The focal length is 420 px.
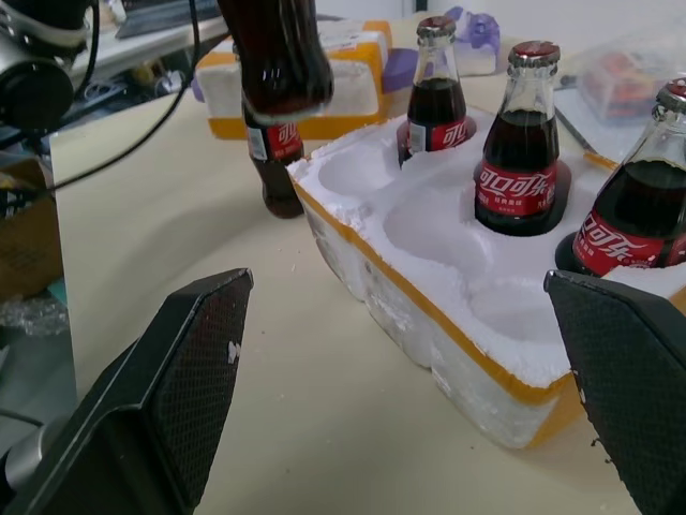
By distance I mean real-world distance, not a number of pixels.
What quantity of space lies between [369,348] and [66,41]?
1.051 feet

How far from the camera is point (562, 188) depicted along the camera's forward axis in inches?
10.97

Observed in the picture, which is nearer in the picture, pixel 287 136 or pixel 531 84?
pixel 531 84

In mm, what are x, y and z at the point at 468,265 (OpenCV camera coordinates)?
(77, 5, 248)

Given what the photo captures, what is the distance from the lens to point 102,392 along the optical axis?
58 mm

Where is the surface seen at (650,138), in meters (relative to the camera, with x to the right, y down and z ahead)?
(0.148, -0.056, 0.198)

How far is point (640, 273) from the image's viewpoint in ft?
0.702

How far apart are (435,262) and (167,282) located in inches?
10.91

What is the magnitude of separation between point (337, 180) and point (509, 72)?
0.460 ft

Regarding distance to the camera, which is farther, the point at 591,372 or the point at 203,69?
the point at 203,69

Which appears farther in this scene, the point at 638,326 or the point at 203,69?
the point at 203,69

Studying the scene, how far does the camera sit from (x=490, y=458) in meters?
0.244

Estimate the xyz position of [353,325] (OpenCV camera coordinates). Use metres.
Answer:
(0.012, 0.054, 0.331)

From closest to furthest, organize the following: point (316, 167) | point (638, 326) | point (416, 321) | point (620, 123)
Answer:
1. point (638, 326)
2. point (416, 321)
3. point (316, 167)
4. point (620, 123)

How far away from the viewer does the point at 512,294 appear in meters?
0.228

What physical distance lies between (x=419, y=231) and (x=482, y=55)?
478mm

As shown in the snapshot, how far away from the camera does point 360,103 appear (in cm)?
52.6

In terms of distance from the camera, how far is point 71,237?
0.494m

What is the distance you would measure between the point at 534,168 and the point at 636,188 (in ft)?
0.190

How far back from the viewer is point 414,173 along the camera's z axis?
31.2 cm

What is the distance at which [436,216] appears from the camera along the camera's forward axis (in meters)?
0.285

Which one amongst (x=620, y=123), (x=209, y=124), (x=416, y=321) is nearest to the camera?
(x=416, y=321)

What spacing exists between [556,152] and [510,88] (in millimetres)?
48
